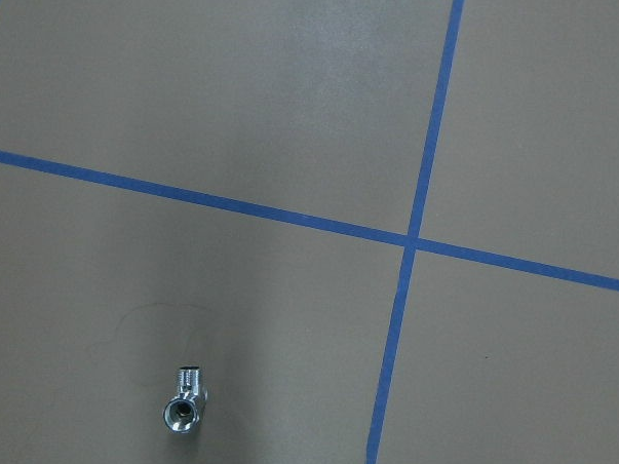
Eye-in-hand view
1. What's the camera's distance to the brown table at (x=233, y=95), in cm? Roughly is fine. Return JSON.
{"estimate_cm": 41}
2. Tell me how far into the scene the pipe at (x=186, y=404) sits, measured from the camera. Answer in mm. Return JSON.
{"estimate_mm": 383}
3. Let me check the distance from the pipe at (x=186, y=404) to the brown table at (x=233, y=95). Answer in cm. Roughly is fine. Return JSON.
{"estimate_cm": 26}
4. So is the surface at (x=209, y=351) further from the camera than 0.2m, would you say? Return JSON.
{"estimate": true}
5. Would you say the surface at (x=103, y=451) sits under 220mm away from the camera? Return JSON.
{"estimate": false}
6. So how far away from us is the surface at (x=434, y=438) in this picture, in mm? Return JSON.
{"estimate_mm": 398}
